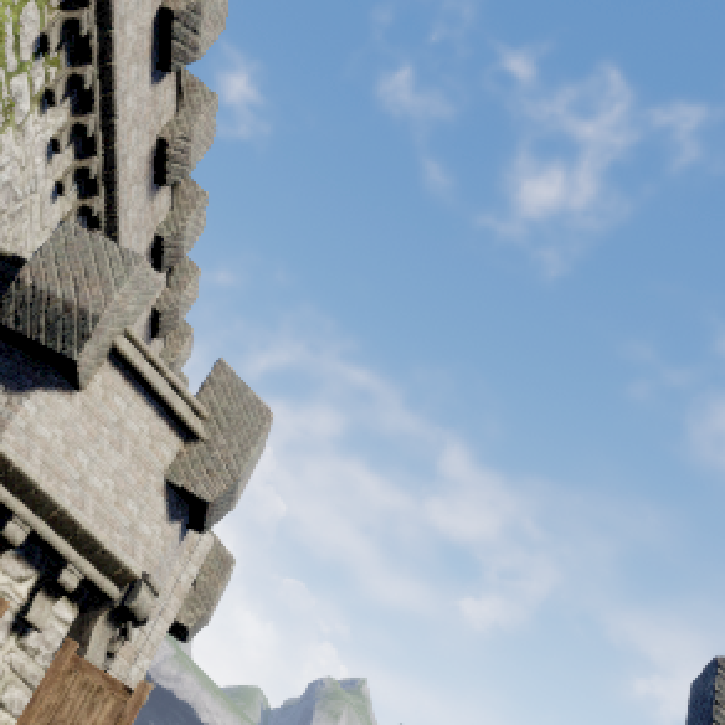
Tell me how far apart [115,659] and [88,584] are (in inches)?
86.6

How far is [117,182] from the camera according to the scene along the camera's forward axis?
14023 millimetres

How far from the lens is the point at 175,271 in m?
20.6

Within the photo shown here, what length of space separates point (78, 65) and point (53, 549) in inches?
280

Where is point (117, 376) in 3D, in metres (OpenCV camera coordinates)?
(-3.56, 0.16, 10.99)

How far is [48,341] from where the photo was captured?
32.0 ft

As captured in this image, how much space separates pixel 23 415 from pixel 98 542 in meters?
2.06

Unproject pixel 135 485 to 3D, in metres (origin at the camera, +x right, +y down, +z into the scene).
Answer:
(-3.31, 1.70, 11.16)

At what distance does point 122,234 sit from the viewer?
1563 cm

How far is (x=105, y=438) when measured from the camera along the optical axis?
35.3ft

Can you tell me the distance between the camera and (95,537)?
10546mm

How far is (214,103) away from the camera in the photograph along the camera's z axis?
15894mm

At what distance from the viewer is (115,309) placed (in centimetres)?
1023

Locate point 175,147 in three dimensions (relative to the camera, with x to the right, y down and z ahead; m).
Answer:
(-3.87, -4.40, 15.30)

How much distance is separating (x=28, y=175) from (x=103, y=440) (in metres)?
4.43

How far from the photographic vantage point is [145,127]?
14.3 metres
